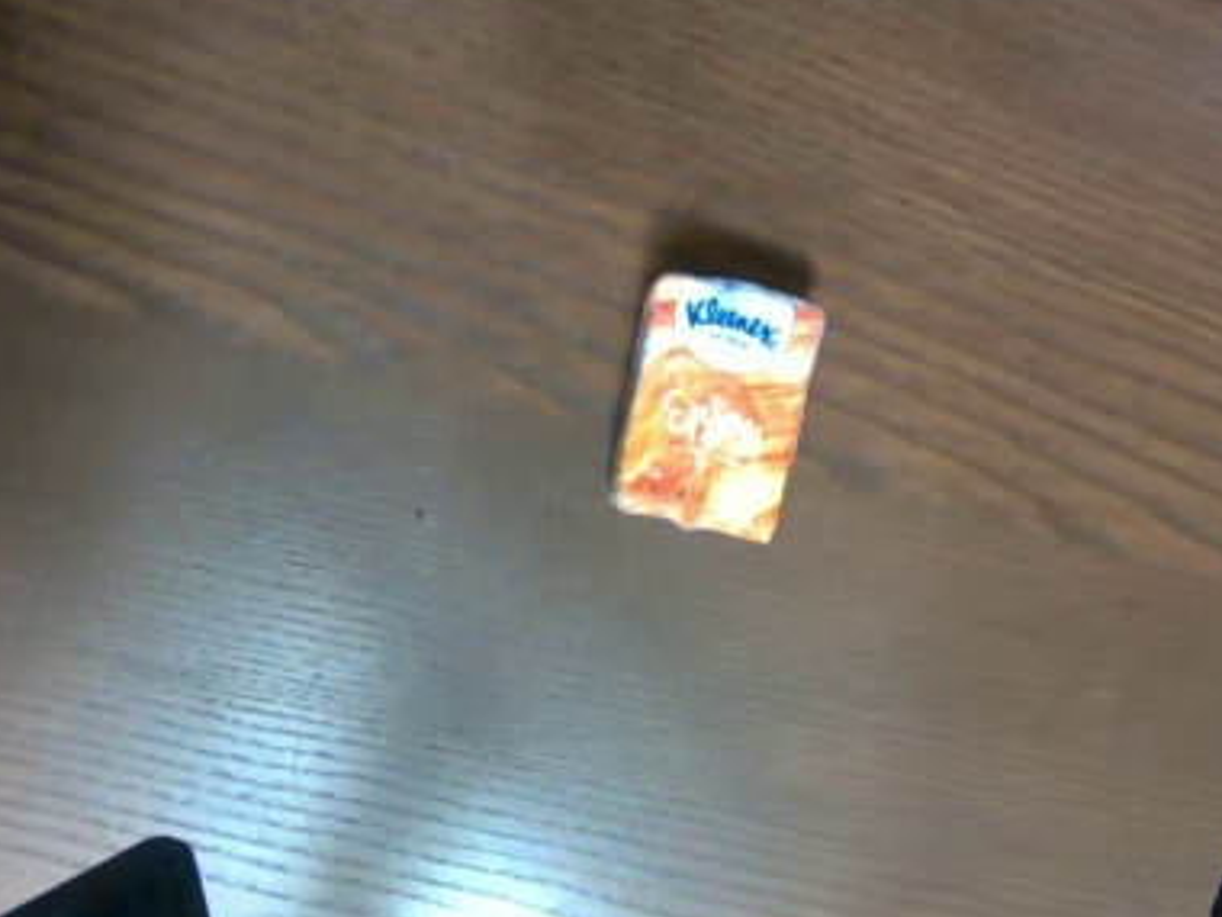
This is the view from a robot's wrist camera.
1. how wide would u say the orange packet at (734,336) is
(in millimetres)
53 mm.
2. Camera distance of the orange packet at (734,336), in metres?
0.311 m.
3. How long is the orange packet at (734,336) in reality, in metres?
0.075 m.
